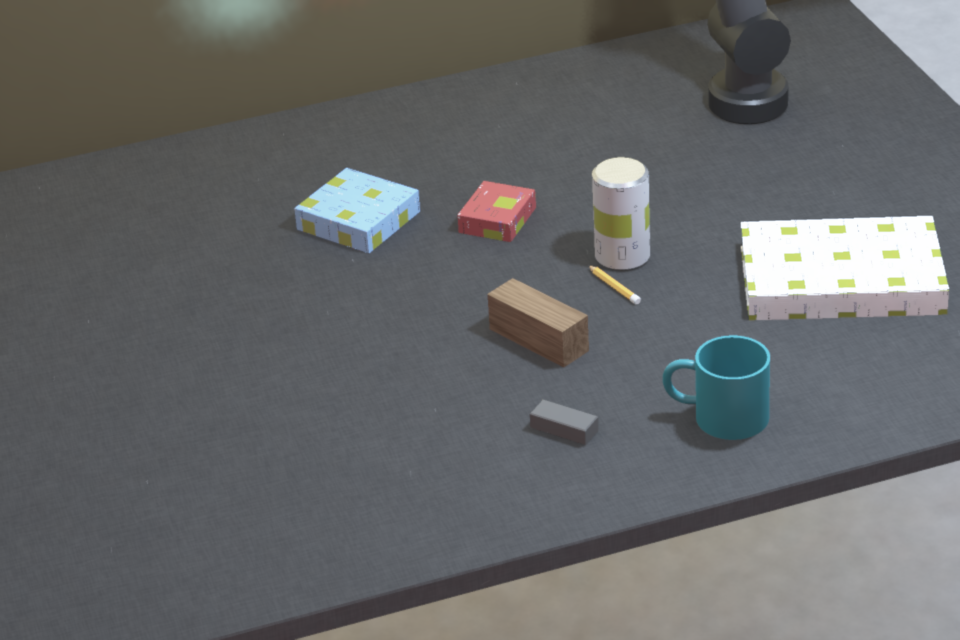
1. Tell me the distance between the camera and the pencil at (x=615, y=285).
2.84 meters.
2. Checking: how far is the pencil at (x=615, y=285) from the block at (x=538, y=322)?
0.16 meters.
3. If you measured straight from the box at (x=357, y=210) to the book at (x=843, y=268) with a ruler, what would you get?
0.60 meters.
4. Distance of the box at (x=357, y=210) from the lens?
2.96 meters.
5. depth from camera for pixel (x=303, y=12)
3.17 meters.
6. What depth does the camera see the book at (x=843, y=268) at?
2.80 meters.
